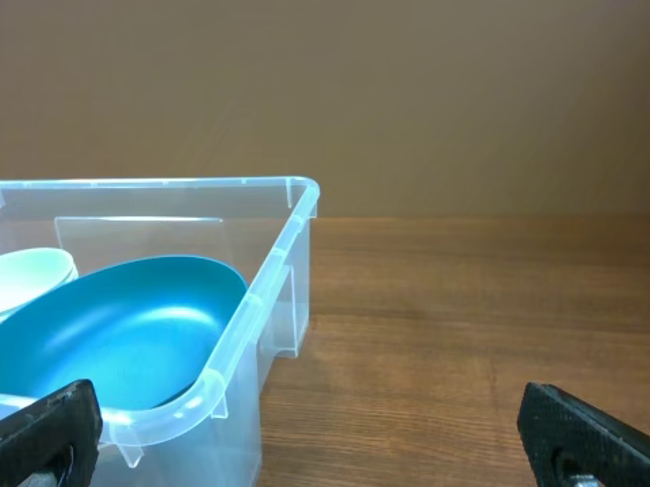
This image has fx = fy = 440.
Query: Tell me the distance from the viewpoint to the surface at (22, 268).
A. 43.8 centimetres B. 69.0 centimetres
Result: A
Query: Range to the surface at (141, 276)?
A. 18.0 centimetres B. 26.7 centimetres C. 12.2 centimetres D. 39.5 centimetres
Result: D
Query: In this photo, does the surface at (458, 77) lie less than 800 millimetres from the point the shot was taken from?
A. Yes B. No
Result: A
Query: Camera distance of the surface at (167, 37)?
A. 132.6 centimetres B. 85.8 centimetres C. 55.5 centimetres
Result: C
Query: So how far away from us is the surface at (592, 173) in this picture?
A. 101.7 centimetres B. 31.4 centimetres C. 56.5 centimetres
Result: C
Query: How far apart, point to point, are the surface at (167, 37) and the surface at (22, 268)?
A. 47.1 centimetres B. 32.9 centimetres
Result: B
